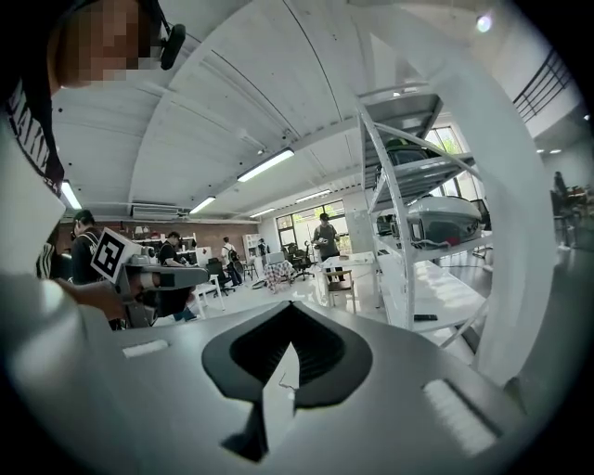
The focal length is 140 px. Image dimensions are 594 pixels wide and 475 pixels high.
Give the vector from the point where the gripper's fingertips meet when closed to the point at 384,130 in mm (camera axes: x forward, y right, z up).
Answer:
(416, 440, 558)

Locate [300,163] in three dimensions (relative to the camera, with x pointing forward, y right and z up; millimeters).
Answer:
(2975, 99, 1585)

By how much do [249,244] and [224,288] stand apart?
165.1cm

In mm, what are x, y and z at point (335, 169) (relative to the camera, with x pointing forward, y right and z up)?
(3539, 1077, 1753)

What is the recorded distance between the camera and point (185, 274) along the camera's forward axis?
17.4 centimetres

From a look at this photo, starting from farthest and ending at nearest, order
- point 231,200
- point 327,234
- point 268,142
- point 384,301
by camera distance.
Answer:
1. point 231,200
2. point 327,234
3. point 268,142
4. point 384,301

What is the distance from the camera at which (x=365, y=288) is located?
2.50 meters

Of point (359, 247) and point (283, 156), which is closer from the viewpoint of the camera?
point (283, 156)

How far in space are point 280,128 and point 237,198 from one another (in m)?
2.85

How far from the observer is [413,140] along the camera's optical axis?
1.535 feet

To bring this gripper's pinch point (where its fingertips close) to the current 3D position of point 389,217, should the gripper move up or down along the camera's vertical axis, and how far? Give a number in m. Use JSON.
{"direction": "up", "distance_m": 0.275}

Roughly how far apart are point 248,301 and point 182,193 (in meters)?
3.13

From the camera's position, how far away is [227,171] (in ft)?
8.61

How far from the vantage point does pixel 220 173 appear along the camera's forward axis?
2640 mm

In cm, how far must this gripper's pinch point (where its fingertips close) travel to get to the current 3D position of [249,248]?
491.2

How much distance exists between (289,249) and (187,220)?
3.50 m

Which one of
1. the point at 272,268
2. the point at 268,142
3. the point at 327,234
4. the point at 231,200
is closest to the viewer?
the point at 268,142

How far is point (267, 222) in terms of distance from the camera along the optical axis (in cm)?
492.4

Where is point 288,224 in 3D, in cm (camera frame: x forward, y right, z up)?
(471.6, -26.1, 29.7)

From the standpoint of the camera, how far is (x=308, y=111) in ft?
5.15

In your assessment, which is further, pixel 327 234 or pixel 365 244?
pixel 365 244

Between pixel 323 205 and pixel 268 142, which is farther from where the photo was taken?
pixel 323 205

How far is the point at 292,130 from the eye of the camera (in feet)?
6.26

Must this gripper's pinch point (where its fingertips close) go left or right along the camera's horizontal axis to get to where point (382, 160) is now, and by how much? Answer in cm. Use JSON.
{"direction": "right", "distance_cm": 40.7}

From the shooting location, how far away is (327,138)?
1.95 meters

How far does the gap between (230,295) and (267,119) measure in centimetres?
410.1

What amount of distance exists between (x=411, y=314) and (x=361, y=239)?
470.0 centimetres
